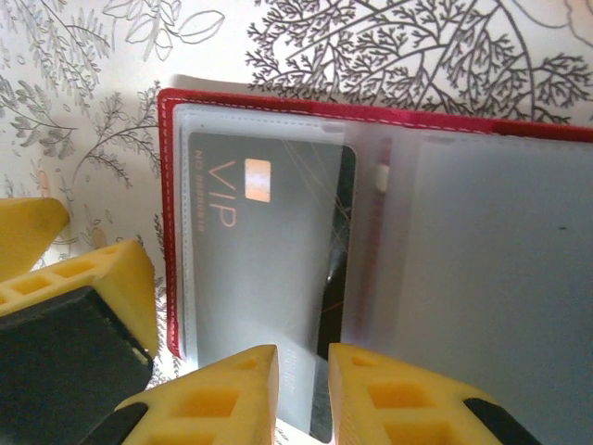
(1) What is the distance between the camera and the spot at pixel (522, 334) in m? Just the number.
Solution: 0.076
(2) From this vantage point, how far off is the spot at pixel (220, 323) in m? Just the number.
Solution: 0.134
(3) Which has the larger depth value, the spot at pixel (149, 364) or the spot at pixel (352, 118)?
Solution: spot at pixel (149, 364)
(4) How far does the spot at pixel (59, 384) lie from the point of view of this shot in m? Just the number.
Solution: 0.089
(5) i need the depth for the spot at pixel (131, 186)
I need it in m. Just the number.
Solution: 0.152
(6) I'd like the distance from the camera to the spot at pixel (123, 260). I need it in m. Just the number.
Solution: 0.114
